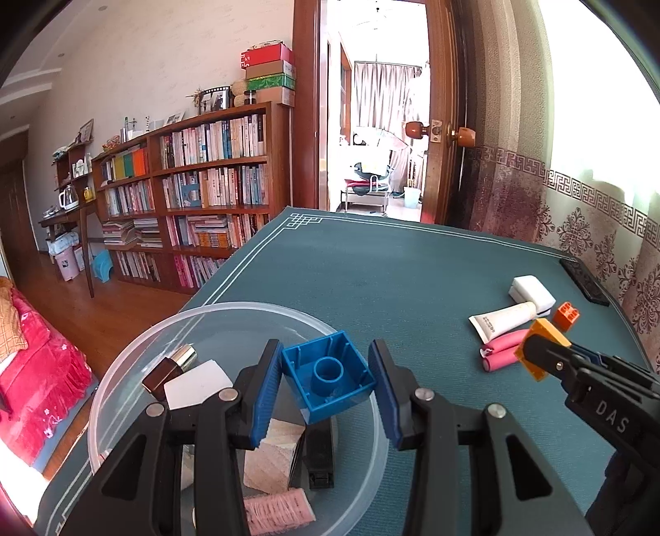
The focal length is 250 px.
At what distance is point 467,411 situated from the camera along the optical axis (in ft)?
0.23

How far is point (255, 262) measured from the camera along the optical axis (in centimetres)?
37.8

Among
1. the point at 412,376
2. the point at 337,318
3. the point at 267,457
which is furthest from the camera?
the point at 337,318

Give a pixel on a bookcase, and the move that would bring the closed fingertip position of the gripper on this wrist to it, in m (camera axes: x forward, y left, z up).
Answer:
[198, 198], offset (1.135, 0.723, 0.511)

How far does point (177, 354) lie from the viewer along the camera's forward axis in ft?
0.64

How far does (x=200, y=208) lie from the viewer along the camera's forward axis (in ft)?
4.19

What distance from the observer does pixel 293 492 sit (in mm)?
107

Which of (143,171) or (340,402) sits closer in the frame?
(340,402)

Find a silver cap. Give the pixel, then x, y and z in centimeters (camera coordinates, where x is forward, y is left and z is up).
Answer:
(183, 356), at (19.8, 12.9, -6.8)

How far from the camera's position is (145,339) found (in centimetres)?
18.9

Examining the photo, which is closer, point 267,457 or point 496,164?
point 267,457

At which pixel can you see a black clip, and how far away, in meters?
(320, 458), 0.125 meters

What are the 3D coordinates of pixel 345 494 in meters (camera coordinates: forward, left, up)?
(0.123, -0.014, -0.140)

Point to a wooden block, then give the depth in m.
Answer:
[272,458], 0.127 m

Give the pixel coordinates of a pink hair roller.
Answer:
[276,509]

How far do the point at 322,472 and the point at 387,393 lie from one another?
0.266ft

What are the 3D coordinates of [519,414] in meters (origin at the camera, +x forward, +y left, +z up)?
(0.154, -0.177, -0.121)

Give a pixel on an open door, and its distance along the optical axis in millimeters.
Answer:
[446,124], 472 millimeters

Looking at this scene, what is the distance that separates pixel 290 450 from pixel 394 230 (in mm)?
436

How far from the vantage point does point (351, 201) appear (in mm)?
3133

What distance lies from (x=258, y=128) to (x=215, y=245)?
0.72 metres

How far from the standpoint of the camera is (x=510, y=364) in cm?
20.3

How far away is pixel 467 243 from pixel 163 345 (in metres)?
0.51
